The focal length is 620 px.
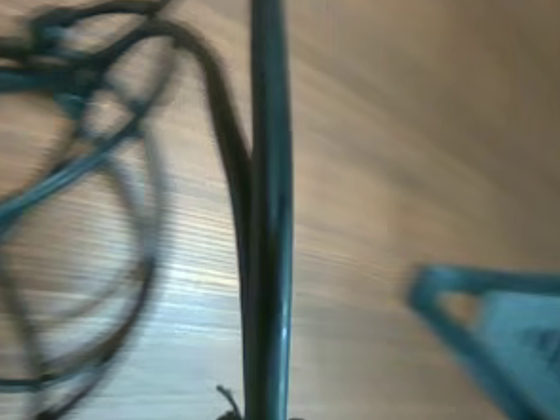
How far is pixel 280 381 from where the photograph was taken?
8.6cm

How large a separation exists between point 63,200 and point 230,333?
13.2 centimetres

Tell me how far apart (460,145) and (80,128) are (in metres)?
0.373

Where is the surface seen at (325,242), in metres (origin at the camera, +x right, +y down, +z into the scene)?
(0.031, 0.022, 0.418)

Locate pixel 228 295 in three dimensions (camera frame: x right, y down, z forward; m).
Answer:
(-0.030, 0.049, 0.354)

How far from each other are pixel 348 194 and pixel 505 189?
0.885 feet

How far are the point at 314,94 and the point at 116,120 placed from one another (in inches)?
5.90

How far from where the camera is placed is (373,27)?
0.442 m

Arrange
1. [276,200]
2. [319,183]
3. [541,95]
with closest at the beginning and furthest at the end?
1. [276,200]
2. [319,183]
3. [541,95]

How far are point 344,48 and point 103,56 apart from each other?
0.190 meters

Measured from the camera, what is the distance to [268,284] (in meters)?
0.090

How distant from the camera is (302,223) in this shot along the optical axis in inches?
15.71

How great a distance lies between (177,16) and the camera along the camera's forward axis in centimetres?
31.6

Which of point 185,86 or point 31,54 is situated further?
point 185,86

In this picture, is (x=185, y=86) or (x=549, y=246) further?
(x=549, y=246)

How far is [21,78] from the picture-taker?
0.256 meters

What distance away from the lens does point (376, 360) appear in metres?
0.477

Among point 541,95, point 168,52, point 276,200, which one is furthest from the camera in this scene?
point 541,95

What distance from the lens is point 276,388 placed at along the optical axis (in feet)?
0.280

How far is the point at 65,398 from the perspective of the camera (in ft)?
0.922

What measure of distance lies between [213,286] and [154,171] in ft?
0.246

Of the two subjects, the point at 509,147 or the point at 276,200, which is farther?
the point at 509,147

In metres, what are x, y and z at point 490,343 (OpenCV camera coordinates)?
(0.058, 0.037, 0.171)
